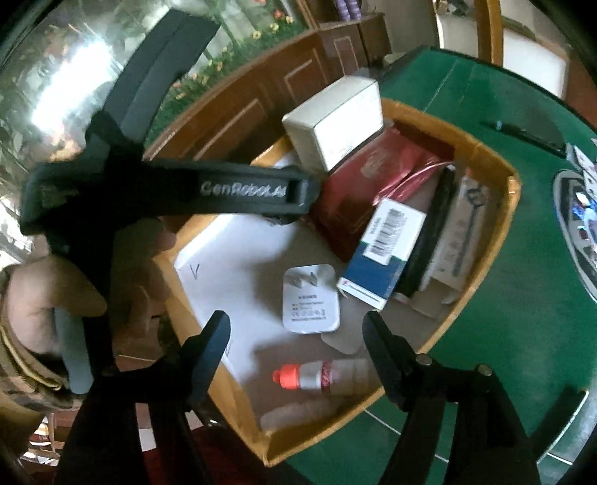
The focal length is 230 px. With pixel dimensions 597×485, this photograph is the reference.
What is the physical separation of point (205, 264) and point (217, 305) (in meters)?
0.05

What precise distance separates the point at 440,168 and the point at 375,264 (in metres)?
0.13

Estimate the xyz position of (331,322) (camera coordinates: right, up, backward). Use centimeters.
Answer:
(2.4, -4.8, -15.3)

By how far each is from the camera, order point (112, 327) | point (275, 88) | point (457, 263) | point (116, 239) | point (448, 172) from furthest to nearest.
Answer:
point (275, 88) > point (448, 172) > point (457, 263) > point (112, 327) > point (116, 239)

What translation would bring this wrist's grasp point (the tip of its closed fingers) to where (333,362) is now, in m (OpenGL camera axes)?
(0.024, -0.040, -0.016)

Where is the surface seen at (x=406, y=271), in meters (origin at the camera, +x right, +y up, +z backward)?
(0.083, -0.014, -0.160)

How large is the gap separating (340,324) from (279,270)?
74 mm

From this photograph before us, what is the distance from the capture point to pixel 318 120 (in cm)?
16.9

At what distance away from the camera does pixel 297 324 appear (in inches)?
6.25

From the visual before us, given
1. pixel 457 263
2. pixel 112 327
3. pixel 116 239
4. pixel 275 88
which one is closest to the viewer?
pixel 116 239

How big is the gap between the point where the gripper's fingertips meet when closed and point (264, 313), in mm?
75

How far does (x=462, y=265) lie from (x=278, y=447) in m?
0.19

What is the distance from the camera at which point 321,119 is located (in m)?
0.17

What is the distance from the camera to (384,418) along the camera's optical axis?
0.438 feet

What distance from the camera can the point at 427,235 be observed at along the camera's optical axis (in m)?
0.16

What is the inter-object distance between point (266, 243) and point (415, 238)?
0.14 meters

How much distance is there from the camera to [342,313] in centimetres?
17.2

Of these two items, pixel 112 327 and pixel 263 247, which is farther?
pixel 263 247

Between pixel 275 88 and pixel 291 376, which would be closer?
pixel 291 376

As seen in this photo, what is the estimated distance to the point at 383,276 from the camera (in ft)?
0.47

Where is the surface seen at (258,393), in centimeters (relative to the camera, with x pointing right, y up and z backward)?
(-3.2, -11.9, -16.6)

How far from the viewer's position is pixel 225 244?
0.24m

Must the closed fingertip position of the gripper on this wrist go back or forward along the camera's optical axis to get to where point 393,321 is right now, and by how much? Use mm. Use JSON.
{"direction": "forward", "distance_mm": 27}

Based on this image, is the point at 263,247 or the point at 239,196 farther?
the point at 263,247

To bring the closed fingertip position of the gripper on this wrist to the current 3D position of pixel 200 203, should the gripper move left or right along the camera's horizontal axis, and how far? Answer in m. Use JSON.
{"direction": "left", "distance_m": 0.036}

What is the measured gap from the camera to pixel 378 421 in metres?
0.13

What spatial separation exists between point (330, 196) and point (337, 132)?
63mm
